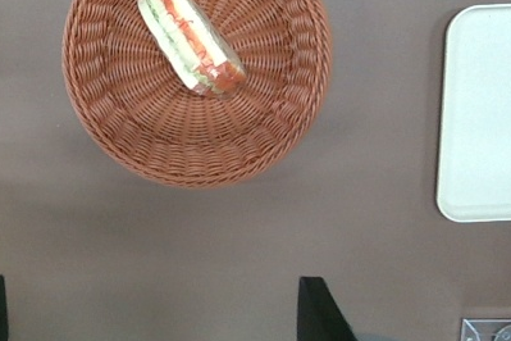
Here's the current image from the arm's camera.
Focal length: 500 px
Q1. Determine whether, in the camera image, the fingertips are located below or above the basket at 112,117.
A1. Below

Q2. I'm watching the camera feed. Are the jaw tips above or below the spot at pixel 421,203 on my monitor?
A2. Below

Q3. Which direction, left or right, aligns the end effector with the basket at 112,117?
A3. Left

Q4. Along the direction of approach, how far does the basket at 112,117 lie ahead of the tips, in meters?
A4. 0.425 meters

